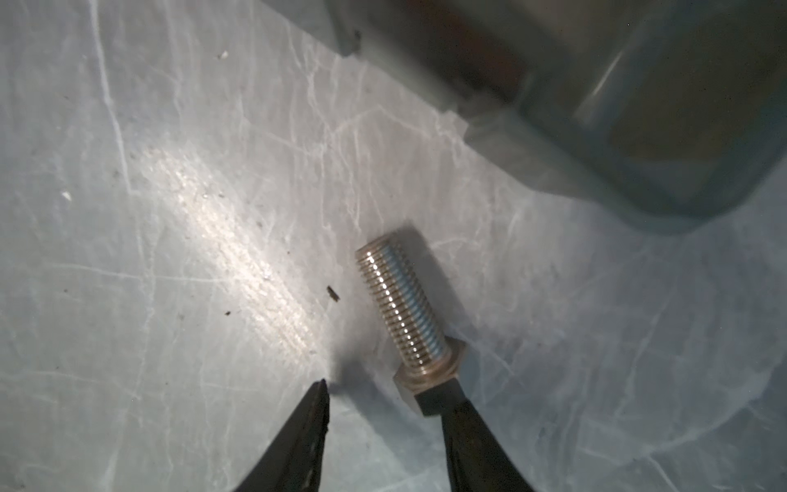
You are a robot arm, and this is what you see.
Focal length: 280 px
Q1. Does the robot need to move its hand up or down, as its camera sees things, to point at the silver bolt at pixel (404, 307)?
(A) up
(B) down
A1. (A)

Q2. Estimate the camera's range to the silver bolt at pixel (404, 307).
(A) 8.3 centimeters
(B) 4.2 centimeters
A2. (A)

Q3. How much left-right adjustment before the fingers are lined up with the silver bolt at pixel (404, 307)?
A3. 0.7 centimeters right

